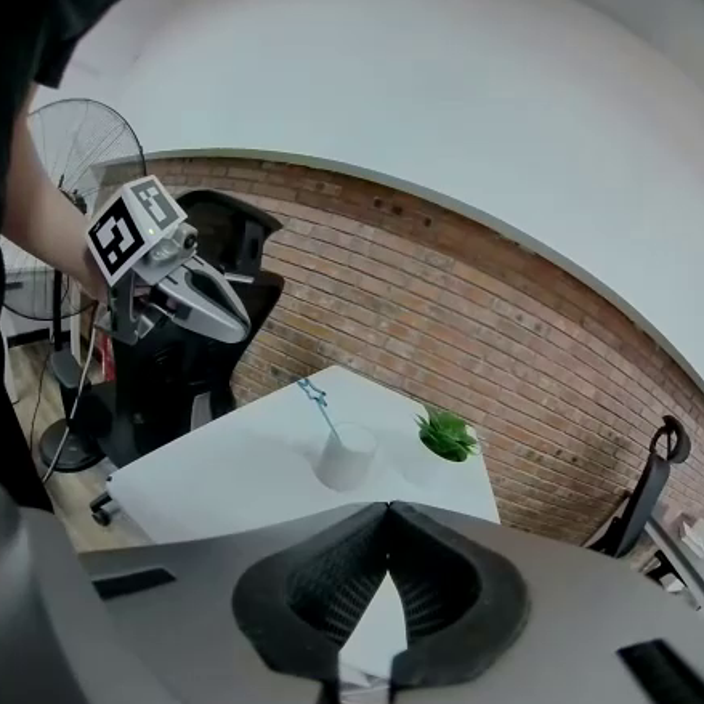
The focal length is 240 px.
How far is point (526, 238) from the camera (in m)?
0.66
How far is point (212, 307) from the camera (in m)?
0.21
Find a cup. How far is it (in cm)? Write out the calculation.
Location: (342, 469)
Opposite edges: (323, 446), (367, 467)
Size in the image = sqrt((367 - 323)^2 + (467 - 446)^2) = 49 px
Actual size: about 7.8 cm
Depth = focal length * actual size / size in the image = 240 * 7.8 / 49 = 38.2 cm
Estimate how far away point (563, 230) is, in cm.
60.5
